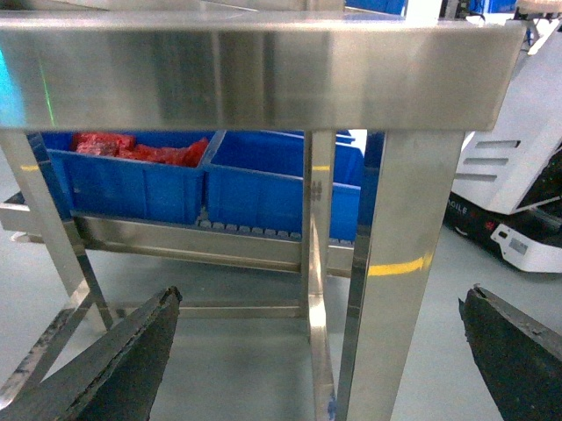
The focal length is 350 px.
Which sits closer to the camera, the steel table leg at pixel x=396, y=264 or pixel x=22, y=202, in this frame?
The steel table leg at pixel x=396, y=264.
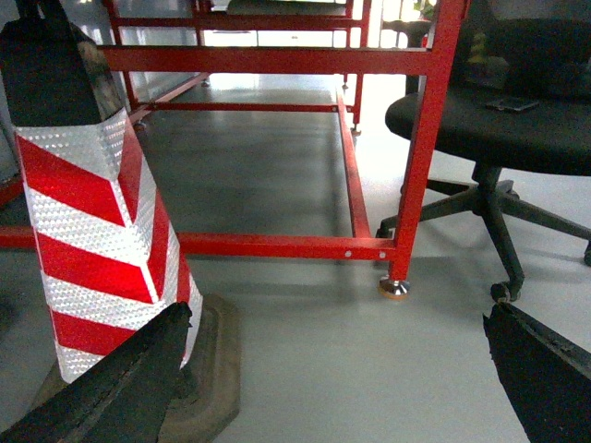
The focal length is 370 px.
Which sits closer to the camera, pixel x=446, y=23 or pixel x=152, y=394, in this frame?
Pixel x=152, y=394.
